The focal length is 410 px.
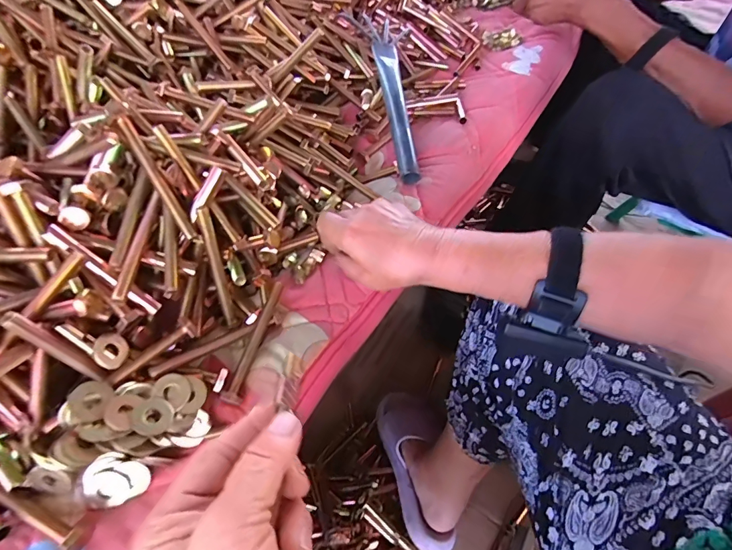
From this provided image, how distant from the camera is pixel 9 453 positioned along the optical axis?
0.249m

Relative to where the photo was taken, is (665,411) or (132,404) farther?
(665,411)

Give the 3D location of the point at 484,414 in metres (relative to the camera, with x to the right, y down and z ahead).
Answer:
(0.139, 0.163, 0.483)

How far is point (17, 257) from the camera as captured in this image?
0.259m

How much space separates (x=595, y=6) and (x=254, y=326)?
64.8 centimetres

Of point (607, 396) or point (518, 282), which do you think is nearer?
point (518, 282)

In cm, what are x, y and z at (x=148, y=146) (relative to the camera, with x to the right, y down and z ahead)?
(-16.2, -9.5, 30.7)

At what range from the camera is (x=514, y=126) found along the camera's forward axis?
607mm

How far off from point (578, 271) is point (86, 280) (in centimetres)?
33.9

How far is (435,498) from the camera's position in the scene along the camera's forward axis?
59.7 centimetres

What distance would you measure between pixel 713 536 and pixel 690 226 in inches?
25.99

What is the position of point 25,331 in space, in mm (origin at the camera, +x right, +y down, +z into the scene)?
(-197, 33, 239)

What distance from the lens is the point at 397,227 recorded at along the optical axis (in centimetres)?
33.6

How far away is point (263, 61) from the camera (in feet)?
1.567

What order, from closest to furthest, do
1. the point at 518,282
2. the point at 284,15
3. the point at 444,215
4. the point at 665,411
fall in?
the point at 518,282 < the point at 665,411 < the point at 444,215 < the point at 284,15

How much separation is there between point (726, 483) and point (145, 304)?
458 millimetres

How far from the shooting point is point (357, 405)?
2.781ft

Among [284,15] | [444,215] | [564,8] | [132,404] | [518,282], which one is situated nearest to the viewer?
[132,404]

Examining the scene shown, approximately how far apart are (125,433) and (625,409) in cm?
38.7

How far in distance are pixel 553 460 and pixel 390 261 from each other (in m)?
0.240

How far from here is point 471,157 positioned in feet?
1.718

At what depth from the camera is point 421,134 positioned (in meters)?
0.526

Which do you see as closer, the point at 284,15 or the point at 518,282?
the point at 518,282
